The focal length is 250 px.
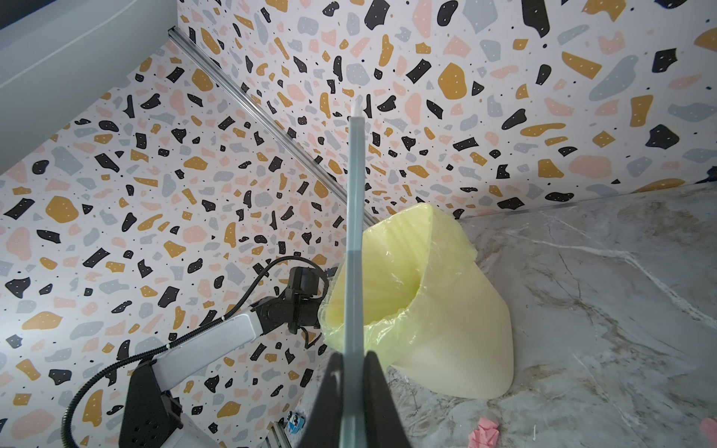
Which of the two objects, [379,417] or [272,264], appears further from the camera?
[272,264]

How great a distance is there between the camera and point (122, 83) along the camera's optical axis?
0.717 m

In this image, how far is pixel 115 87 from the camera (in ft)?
2.330

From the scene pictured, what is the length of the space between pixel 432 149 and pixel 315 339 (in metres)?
0.706

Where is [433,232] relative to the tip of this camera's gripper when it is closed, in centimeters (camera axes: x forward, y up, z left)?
(25.0, 3.8, -11.2)

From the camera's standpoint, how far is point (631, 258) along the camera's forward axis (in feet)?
1.269

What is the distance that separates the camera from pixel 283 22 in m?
0.576

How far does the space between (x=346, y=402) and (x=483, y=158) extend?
0.612m

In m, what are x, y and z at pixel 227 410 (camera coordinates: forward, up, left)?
(0.756, -0.530, 0.377)

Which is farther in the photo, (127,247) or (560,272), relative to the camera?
(127,247)

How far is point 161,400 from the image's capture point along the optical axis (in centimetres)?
40.2

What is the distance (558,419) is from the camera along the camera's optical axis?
1.114 ft

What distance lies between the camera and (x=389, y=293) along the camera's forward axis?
0.513 meters

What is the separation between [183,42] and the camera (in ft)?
2.542

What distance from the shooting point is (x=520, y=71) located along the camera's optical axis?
0.415m

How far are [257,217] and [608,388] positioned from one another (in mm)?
875

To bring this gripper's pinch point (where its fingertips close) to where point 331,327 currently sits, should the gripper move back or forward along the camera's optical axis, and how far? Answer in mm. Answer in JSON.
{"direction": "forward", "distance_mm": 287}

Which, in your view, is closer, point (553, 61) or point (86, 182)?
point (553, 61)

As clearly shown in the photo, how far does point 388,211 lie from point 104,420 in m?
0.978

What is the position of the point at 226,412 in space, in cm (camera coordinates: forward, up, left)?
(75.3, -53.4, 37.8)

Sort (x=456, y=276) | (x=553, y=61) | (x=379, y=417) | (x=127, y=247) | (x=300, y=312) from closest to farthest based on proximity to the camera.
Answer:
(x=379, y=417)
(x=456, y=276)
(x=553, y=61)
(x=300, y=312)
(x=127, y=247)

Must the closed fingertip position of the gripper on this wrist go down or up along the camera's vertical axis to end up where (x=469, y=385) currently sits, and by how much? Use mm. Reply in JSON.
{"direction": "down", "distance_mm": 181}

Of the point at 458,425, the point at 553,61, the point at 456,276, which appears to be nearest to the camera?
the point at 456,276

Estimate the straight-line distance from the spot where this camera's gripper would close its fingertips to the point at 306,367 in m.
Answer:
0.909

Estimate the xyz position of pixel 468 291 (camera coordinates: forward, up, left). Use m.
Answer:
(0.358, -0.092, -0.164)

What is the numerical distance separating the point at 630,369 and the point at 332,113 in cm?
73.5

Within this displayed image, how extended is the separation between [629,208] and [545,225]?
0.123 meters
